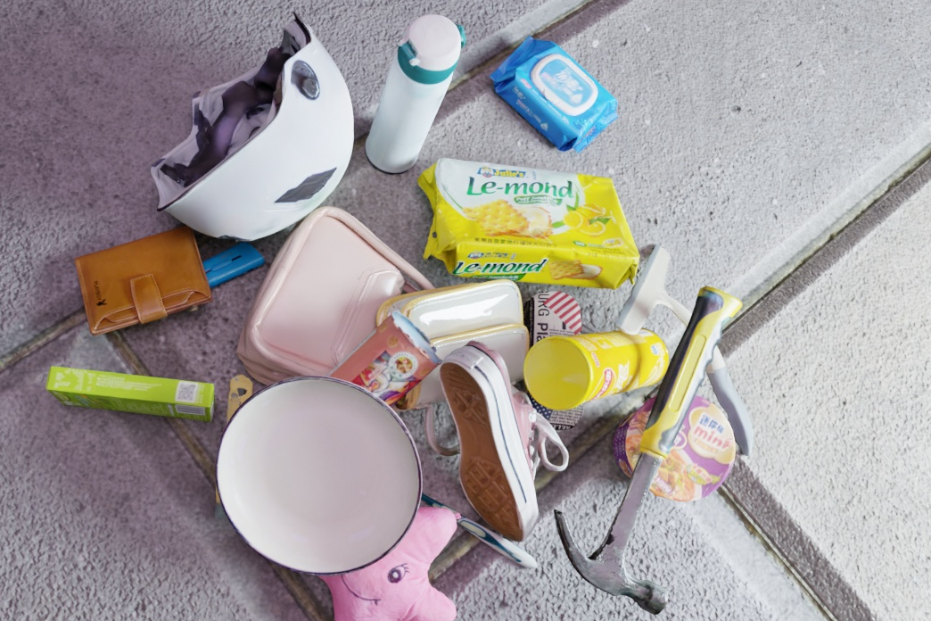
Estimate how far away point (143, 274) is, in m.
0.857
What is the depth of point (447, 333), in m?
0.846
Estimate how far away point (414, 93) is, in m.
0.863
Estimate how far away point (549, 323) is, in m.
0.898
